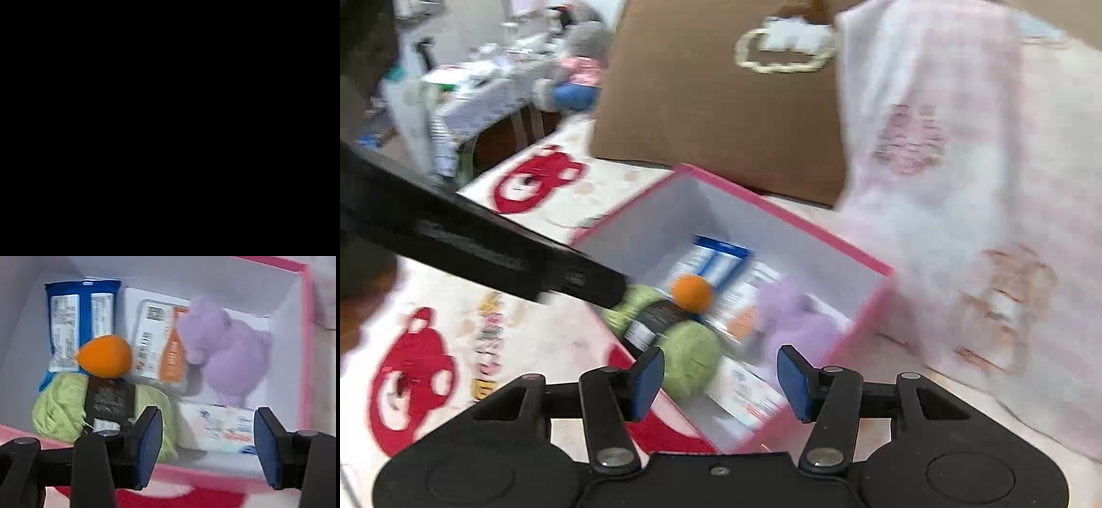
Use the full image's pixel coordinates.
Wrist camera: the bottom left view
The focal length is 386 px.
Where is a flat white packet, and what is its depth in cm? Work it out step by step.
Position in the image: (222, 429)
Endpoints: (211, 452), (216, 405)
Apparent span = √((216 − 211)² + (452 − 405)²) = 47 px
Actual span ≈ 4.5 cm
Depth = focal length × actual span / apparent span = 386 × 4.5 / 47 = 37.0 cm
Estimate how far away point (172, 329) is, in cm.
37.9
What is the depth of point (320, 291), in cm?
40.8
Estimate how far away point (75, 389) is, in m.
0.292
